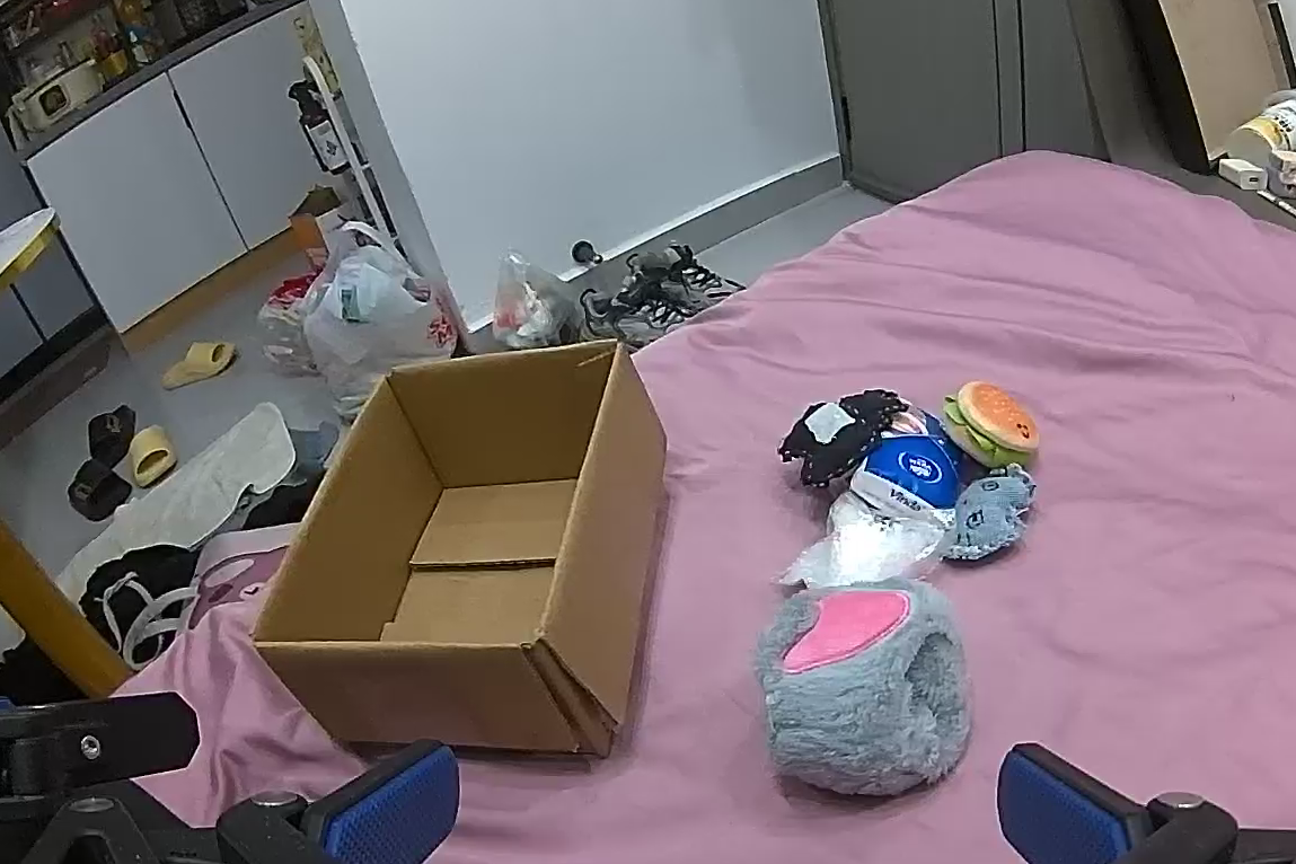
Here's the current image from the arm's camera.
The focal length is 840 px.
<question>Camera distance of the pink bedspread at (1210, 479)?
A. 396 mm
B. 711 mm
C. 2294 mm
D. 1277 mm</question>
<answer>A</answer>
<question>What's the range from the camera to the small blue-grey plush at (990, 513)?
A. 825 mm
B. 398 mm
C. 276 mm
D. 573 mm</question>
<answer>B</answer>
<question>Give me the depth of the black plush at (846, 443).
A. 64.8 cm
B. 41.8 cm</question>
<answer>B</answer>
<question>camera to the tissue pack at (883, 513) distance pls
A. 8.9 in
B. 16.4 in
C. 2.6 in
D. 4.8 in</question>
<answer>B</answer>
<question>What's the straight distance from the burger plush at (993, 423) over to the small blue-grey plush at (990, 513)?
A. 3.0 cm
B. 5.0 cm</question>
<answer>B</answer>
